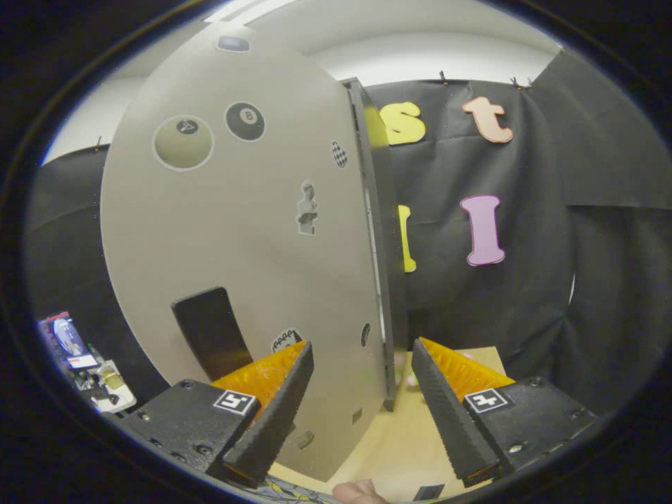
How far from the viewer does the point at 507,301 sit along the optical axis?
0.794 metres

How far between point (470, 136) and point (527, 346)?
1193 millimetres

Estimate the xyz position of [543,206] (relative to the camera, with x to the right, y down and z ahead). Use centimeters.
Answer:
(87.7, -24.4, 66.2)

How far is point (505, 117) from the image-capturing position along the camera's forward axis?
25.22 inches

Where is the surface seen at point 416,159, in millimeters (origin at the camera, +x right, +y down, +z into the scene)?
(334, -458, 861)

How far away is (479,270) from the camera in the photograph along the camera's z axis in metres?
0.831

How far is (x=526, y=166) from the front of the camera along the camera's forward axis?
66.5 centimetres

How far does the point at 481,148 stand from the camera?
0.735 meters

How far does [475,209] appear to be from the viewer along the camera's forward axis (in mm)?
797

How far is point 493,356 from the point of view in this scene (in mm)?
618

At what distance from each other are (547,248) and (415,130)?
0.837 meters

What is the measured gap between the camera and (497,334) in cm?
82.8

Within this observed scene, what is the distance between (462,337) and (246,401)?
43.73 inches

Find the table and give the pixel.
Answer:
[391, 449]

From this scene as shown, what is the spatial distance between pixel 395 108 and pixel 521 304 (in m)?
1.189

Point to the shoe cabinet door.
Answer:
(238, 232)
